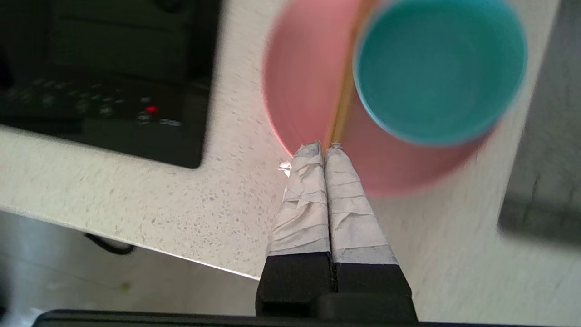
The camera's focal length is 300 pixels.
Please verify whether the lens is less than 50 cm from the surface at (258, 113). yes
How far into the scene is the plate at pixel (308, 81), counting from the camera? (in centimeters) Roughly is fine. Tell me briefly. It's 28 cm away.
Where along the depth axis is the stick at pixel (343, 99), counting from the camera? (in centimeters) Roughly is fine. Tell me briefly. About 25 cm.
What depth would a depth sensor at the camera report for the surface at (42, 176)? (in centimeters) Roughly is fine. Tell me briefly. Somewhere near 35 cm.
From where this photo was taken, how far away is the surface at (430, 250)? (in centimeters) Roughly is fine. Tell me briefly. About 27 cm.
Estimate the camera's range to the surface at (89, 88). (in centimeters) Roughly is fine. Tell me briefly. Roughly 32 cm from the viewpoint.
